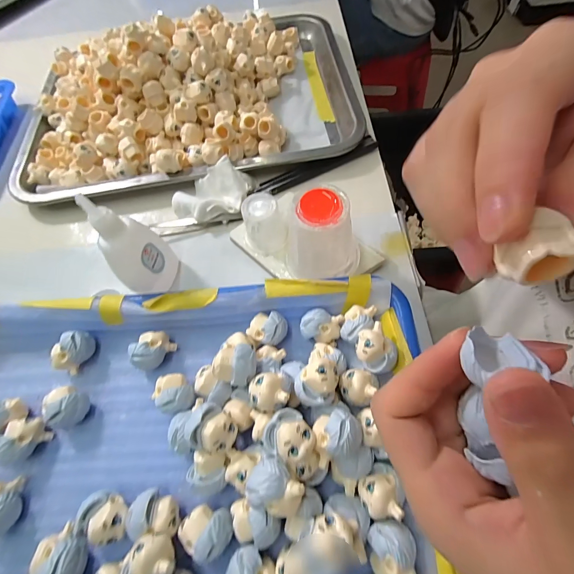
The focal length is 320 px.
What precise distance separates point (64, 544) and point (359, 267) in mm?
242

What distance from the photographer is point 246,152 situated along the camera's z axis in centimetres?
31.8

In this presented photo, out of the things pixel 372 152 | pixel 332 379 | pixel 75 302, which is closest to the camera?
pixel 332 379

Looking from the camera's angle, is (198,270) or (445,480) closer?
(445,480)

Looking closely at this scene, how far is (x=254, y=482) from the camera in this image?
0.167m

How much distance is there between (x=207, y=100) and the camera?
310mm

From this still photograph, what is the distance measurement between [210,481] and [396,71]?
3.428 feet

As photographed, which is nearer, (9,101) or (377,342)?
(377,342)

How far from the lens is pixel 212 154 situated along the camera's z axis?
11.62 inches

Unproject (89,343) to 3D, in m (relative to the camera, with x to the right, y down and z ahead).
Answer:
(-0.144, 0.041, 0.247)

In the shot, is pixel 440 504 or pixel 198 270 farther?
pixel 198 270

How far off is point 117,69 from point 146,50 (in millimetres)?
32

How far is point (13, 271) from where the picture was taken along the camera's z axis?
0.298 meters

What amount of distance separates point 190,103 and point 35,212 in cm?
18.1

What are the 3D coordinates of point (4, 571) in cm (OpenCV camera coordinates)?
(-15.9, 16.1, 19.8)

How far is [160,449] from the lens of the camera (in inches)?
8.41

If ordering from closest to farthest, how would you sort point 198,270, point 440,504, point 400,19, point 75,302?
1. point 440,504
2. point 75,302
3. point 198,270
4. point 400,19

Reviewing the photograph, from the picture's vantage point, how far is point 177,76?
310mm

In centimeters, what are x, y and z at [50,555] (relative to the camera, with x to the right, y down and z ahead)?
(-12.3, 14.0, 18.1)

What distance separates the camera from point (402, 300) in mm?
217

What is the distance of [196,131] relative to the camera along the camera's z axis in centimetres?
30.7

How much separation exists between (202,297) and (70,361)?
0.335 feet

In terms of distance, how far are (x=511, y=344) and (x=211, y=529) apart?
0.171 m
